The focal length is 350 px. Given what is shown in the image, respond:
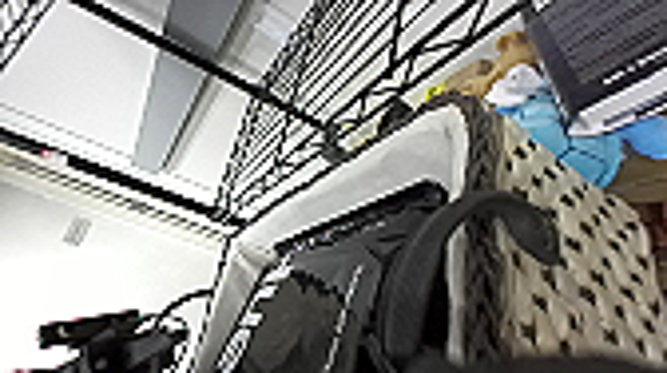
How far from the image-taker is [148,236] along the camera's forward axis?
2.712 meters

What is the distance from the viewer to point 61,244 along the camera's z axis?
2443 millimetres

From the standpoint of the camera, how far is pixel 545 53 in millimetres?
424

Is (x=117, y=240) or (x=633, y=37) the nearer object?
(x=633, y=37)

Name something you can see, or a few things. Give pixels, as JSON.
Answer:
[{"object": "basket", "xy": [585, 263]}]

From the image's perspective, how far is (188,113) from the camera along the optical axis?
1.041 meters

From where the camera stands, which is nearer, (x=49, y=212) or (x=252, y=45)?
(x=252, y=45)

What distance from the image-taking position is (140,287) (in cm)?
258.9

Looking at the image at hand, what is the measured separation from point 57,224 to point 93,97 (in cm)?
186.8

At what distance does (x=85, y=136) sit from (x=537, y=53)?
1.554 meters

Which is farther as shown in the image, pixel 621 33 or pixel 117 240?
pixel 117 240

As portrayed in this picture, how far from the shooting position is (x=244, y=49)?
795mm

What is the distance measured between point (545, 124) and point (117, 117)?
4.092 feet

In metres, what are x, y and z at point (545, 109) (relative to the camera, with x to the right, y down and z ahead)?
(0.262, -0.095, 0.408)

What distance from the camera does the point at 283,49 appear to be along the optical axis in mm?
753

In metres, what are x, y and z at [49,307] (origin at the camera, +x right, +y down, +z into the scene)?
(-1.836, 0.790, 2.303)

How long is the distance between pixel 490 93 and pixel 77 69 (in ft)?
3.584

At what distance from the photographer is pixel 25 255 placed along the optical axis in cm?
232.8
